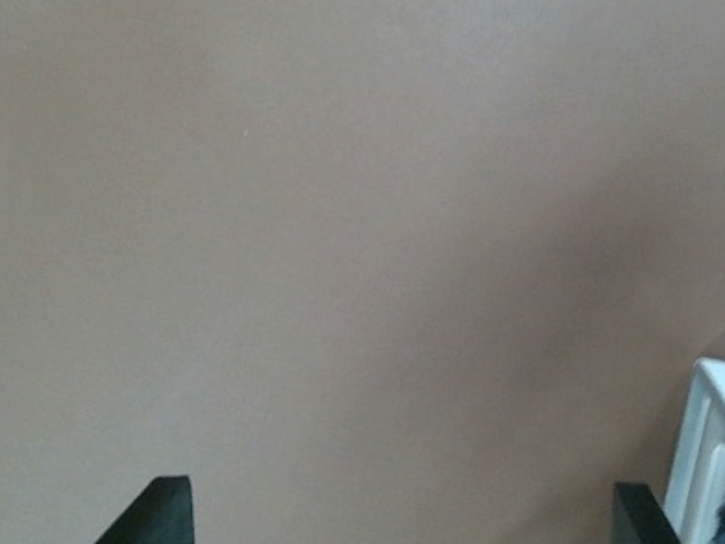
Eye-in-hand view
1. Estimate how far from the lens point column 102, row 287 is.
53.4 centimetres
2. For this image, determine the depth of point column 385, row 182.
46.4 centimetres
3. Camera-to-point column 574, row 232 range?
44.5 centimetres
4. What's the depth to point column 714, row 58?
39.5 centimetres
